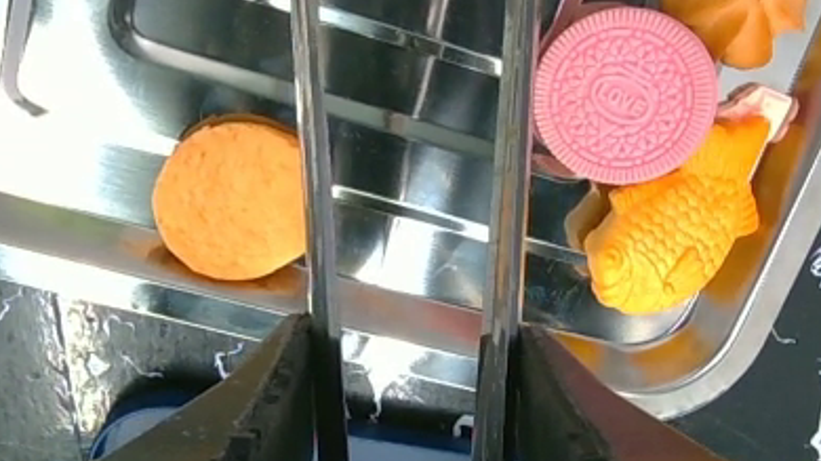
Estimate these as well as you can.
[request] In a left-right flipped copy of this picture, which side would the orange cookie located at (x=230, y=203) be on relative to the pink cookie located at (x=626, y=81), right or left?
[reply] Right.
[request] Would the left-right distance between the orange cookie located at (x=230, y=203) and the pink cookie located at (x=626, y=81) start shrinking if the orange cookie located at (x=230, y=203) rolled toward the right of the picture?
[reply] Yes.
